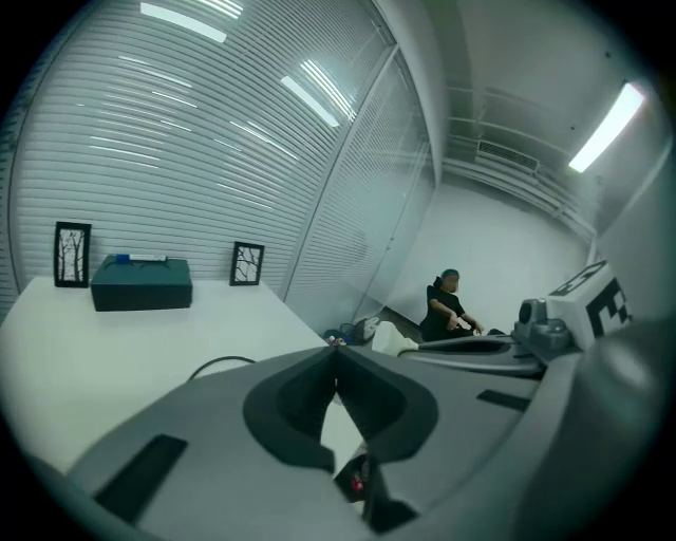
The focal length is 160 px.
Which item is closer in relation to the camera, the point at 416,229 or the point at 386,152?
the point at 386,152

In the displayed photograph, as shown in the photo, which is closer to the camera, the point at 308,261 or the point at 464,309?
the point at 308,261

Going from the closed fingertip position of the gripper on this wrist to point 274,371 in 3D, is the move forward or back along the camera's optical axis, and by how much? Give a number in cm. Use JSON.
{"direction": "back", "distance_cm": 4.4}

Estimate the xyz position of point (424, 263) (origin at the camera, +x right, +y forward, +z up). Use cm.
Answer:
(142.3, 245.9, 13.2)

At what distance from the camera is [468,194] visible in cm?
209.0

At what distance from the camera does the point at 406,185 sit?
4.446ft

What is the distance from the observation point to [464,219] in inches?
84.30

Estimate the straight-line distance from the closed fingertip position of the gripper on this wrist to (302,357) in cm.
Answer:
3.7

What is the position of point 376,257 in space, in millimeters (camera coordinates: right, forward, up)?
(367, 1505, 138)

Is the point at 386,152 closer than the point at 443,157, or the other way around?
the point at 386,152

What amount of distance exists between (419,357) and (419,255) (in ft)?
9.006

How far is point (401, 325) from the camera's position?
8.216 feet

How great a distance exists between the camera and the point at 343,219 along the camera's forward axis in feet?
2.944

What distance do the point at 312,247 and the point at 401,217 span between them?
1216 mm

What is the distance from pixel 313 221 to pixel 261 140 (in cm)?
38.7

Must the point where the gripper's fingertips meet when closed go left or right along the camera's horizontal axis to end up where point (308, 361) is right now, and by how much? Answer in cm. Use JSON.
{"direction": "left", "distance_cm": 2.5}

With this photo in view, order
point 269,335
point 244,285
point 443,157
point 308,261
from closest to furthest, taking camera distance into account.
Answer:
1. point 269,335
2. point 244,285
3. point 308,261
4. point 443,157

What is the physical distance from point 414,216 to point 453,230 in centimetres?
92.6

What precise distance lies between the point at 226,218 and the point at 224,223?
0.019 meters

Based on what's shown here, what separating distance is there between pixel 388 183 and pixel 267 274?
106.4cm

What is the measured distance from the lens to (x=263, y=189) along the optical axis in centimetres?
49.4

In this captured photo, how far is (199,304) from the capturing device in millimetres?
337

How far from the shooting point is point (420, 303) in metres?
2.492

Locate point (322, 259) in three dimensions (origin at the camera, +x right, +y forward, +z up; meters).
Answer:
(-0.091, 0.907, 0.070)

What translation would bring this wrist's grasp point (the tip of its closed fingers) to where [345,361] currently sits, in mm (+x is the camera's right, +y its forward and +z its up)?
(-3, -15, -5)

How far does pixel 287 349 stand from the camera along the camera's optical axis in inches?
13.85

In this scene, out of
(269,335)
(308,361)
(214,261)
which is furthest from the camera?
(214,261)
